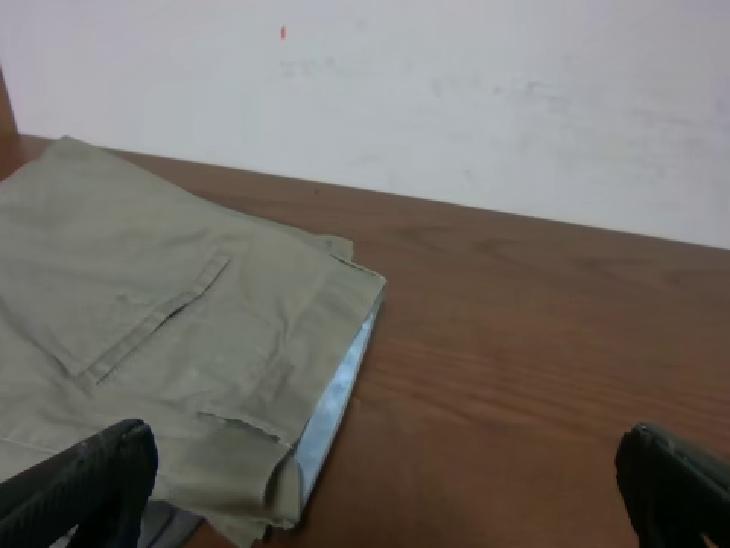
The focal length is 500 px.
Depth estimate for the spot at pixel (x=460, y=519), please.
1) 46cm
2) 26cm
Answer:
2)
which is deeper the trousers at pixel (x=101, y=350) or the spot at pixel (x=574, y=338)
1) the trousers at pixel (x=101, y=350)
2) the spot at pixel (x=574, y=338)
Answer:
2)
What depth does the camera see the spot at pixel (x=0, y=54) at?
1) 125cm
2) 29cm
3) 14cm
4) 61cm
Answer:
4)
What is the distance between the camera and the spot at pixel (x=399, y=318)?
1) 68cm
2) 40cm
3) 117cm
Answer:
2)
how far is the spot at pixel (x=0, y=54) from the trousers at pixel (x=101, y=350) in real life
1) 20cm
2) 12cm
3) 32cm
4) 53cm
Answer:
4)
Give me the range from the camera to the spot at pixel (x=425, y=200).
1) 96cm
2) 61cm
Answer:
2)
How far away from the viewer does the spot at pixel (x=523, y=248) sit?
1) 32cm
2) 86cm
3) 52cm
Answer:
3)
